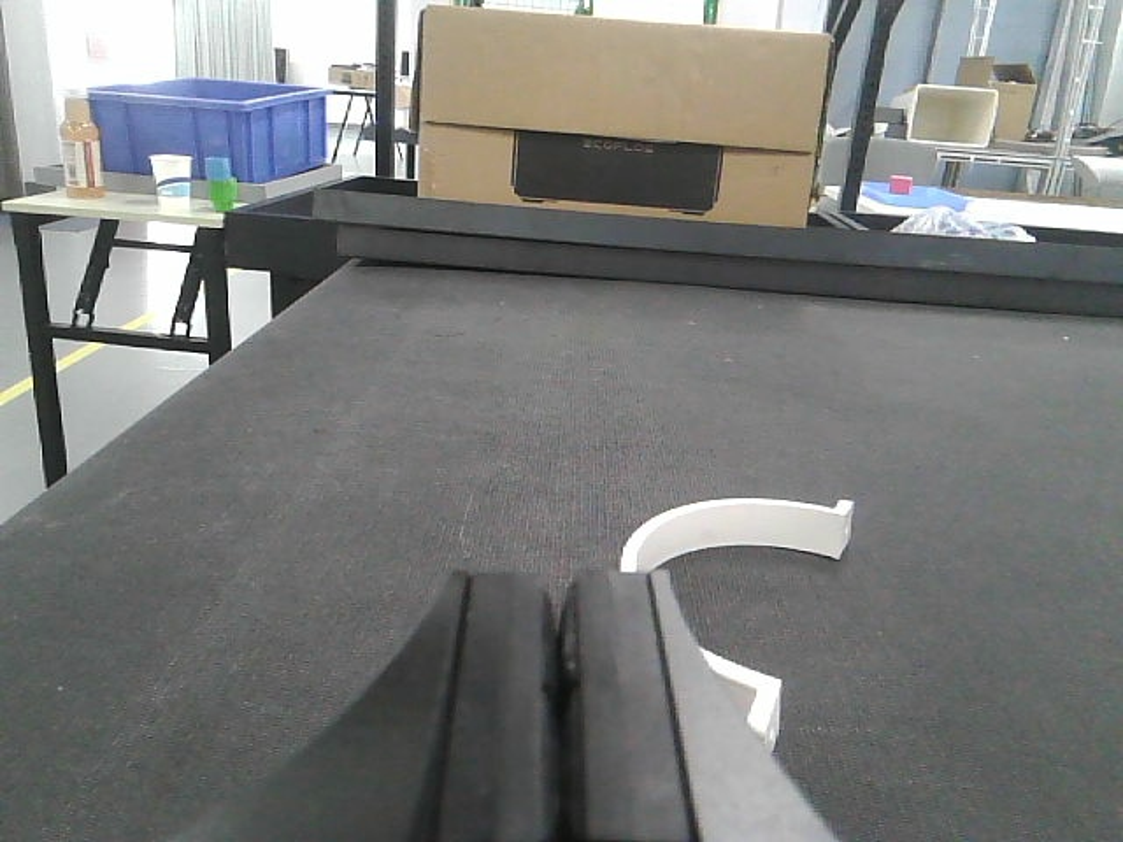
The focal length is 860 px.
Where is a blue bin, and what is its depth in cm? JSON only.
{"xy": [202, 120], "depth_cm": 149.5}
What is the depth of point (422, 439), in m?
0.555
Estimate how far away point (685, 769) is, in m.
0.075
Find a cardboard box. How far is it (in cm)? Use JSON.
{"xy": [623, 114], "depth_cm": 97.1}
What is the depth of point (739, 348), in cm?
78.9
